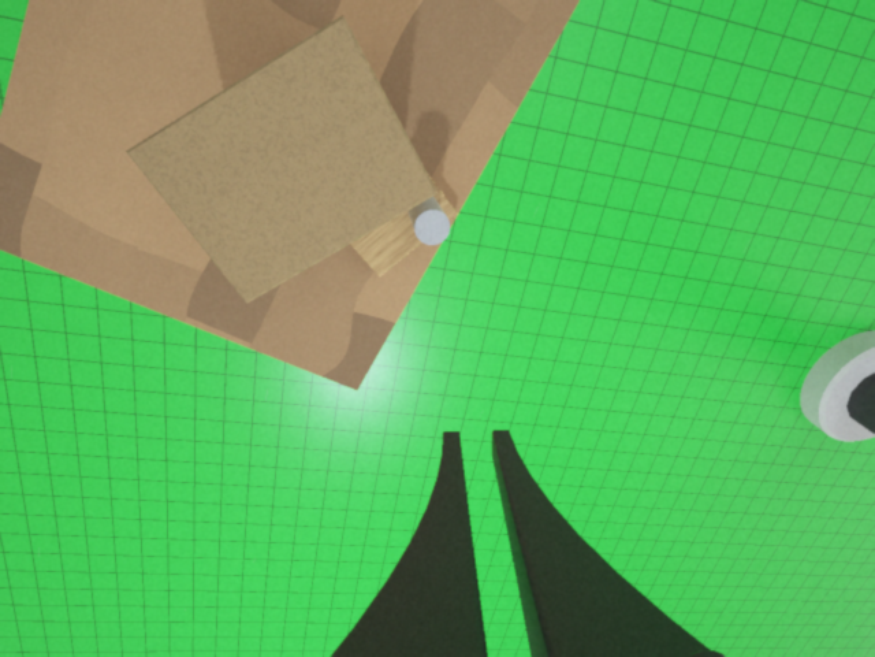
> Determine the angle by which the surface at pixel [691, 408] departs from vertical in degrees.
90°.
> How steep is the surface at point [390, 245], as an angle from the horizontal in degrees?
0°.
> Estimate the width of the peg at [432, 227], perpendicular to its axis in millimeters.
18 mm.
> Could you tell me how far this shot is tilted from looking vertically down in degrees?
27°.
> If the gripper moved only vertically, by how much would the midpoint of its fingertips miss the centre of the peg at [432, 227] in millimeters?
12 mm.
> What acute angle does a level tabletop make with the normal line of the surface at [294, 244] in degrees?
90°.
